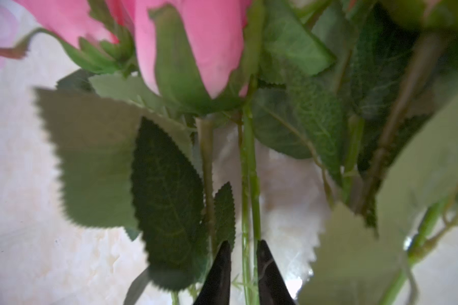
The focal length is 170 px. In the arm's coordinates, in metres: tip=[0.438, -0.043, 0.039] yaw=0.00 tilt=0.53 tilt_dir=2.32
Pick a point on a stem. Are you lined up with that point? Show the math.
Stem: pixel (245, 180)
Going straight down, the gripper lands at: (253, 229)
Error right in the image ≈ -0.006 m
Error up in the image ≈ 0.031 m
Image right, in the arm's axes = (cos(yaw), sin(yaw)) = (cos(0.00), sin(0.00)) = (1.000, 0.000)
Image up, in the arm's axes = (-sin(yaw), cos(yaw)) = (0.000, 1.000)
Move = error right × image right + error up × image up = -0.006 × (1.000, 0.000) + 0.031 × (0.000, 1.000) = (-0.006, 0.031) m
New position = tip + move = (0.438, -0.043) + (-0.006, 0.031) = (0.432, -0.012) m
Distance to move = √((-0.006)² + 0.031²) = 0.032 m
Lined up (within 0.02 m)? 0.032 ≥ 0.02, so no
